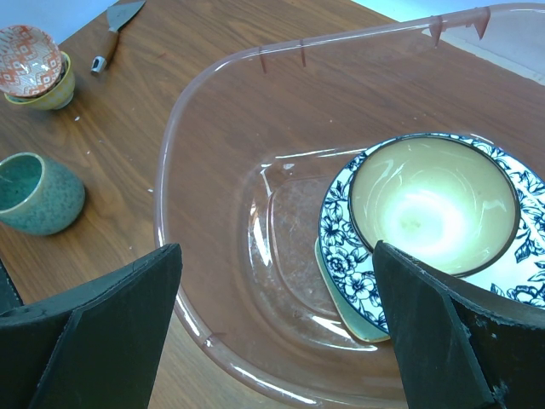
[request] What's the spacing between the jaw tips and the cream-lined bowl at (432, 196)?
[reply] 22.0 cm
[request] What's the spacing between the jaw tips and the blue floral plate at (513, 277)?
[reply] 25.0 cm
